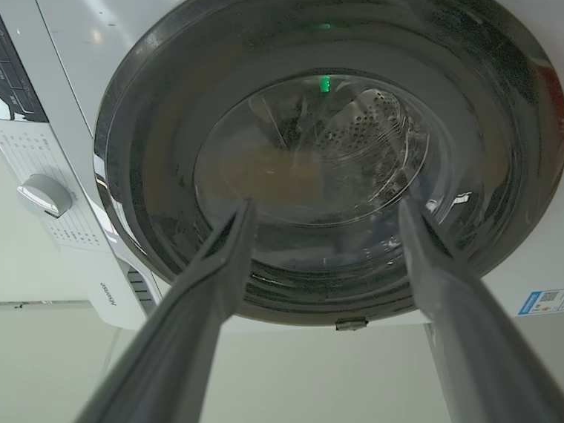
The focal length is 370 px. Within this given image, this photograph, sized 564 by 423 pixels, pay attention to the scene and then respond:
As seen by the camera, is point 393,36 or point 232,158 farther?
point 232,158

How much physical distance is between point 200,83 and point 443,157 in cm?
26.6

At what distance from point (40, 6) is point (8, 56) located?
6.8 centimetres

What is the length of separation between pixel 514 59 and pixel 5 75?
0.483 meters

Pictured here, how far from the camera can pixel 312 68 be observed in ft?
1.032

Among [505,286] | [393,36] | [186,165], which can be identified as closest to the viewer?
[393,36]

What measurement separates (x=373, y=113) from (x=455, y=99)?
8.9cm

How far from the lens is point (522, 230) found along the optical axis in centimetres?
42.0

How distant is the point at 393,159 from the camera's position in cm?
45.1

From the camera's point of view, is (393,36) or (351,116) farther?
(351,116)

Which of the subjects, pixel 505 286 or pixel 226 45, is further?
pixel 505 286

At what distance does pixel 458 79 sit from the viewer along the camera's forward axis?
0.309 meters

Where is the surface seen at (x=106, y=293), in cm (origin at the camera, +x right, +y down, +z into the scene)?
(-25.6, 11.9, 57.2)

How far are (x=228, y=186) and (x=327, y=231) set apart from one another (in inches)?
6.38

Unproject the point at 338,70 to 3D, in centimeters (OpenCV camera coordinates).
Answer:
(4.9, -12.6, 31.8)

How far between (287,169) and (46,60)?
0.880 feet

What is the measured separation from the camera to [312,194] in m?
0.492

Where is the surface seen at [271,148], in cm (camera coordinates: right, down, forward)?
(-1.3, -7.5, 43.5)

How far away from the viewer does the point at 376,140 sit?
0.433 meters

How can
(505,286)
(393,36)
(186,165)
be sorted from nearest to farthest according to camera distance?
1. (393,36)
2. (186,165)
3. (505,286)

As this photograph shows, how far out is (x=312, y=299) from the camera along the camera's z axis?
0.550m

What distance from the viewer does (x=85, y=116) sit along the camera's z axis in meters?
0.395

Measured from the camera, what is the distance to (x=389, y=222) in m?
0.507
